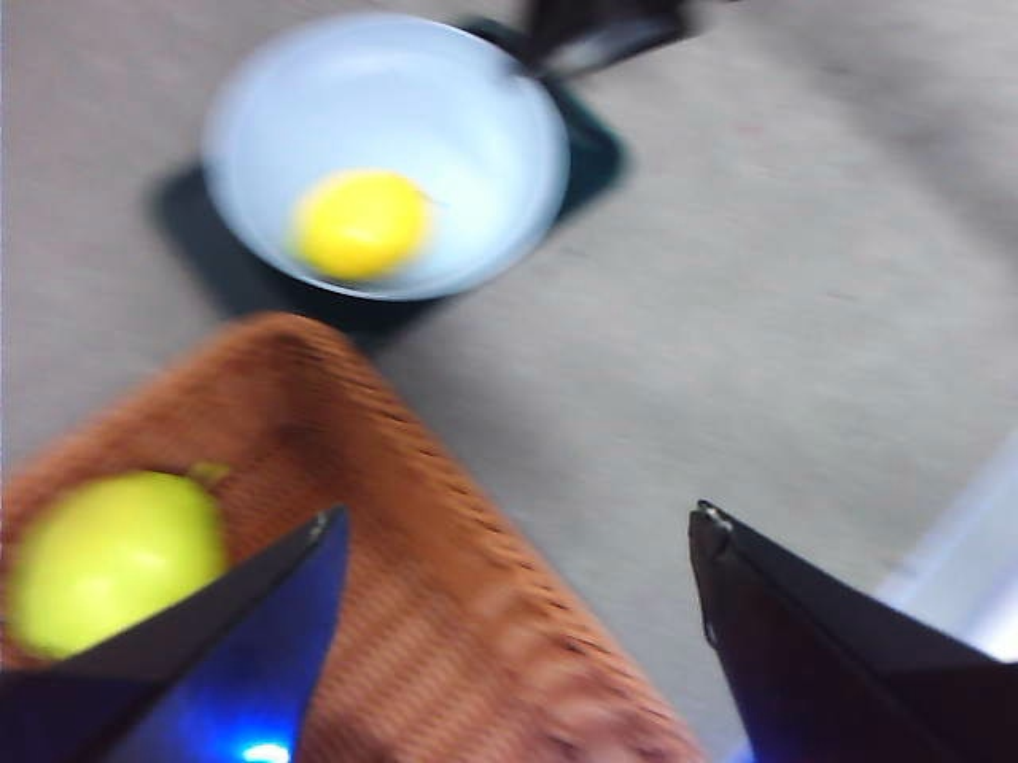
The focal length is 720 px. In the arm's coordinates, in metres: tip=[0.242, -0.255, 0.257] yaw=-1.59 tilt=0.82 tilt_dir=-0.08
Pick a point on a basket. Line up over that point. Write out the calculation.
Basket: at (415, 555)
Going straight down, the gripper lands at: (489, 660)
Error right in the picture ≈ -0.039 m
Error up in the picture ≈ 0.048 m
Picture right, in the arm's axes = (cos(yaw), sin(yaw)) = (cos(-1.59), sin(-1.59)) = (-0.019, -1.000)
Picture up, in the arm's axes = (-sin(yaw), cos(yaw)) = (1.000, -0.019)
Move = error right * picture right + error up * picture up = -0.039 * (-0.019, -1.000) + 0.048 * (1.000, -0.019) = (0.049, 0.038) m
New position = tip + move = (0.242, -0.255) + (0.049, 0.038) = (0.291, -0.217) m
Length of the move = sqrt(0.049^2 + 0.038^2) = 0.062 m
Lined up already (within 0.02 m)? 0.062 >= 0.02, so no
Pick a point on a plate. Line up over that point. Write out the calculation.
Plate: at (460, 142)
Going straight down, the gripper lands at: (489, 660)
Error right in the picture ≈ -0.024 m
Error up in the picture ≈ 0.321 m
Picture right, in the arm's axes = (cos(yaw), sin(yaw)) = (cos(-1.59), sin(-1.59)) = (-0.019, -1.000)
Picture up, in the arm's axes = (-sin(yaw), cos(yaw)) = (1.000, -0.019)
Move = error right * picture right + error up * picture up = -0.024 * (-0.019, -1.000) + 0.321 * (1.000, -0.019) = (0.321, 0.018) m
New position = tip + move = (0.242, -0.255) + (0.321, 0.018) = (0.563, -0.237) m
Length of the move = sqrt(0.321^2 + 0.018^2) = 0.322 m
Lined up already (within 0.02 m)? 0.322 >= 0.02, so no
